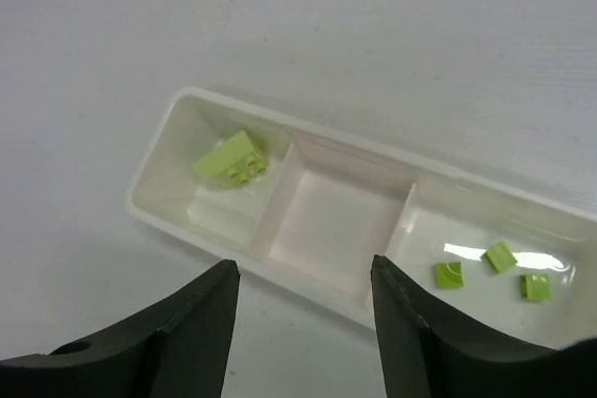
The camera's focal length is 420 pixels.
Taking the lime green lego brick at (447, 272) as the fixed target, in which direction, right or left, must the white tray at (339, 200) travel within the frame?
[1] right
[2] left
[1] right
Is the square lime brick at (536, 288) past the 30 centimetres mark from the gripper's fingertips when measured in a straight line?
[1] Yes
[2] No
[2] No
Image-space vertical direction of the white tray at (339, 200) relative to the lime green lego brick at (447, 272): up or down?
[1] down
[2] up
[2] up
